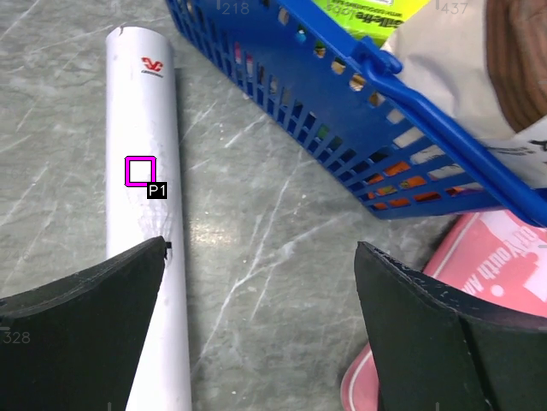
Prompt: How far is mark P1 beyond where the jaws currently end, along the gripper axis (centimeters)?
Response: 12.6 centimetres

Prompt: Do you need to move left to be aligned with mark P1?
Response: yes

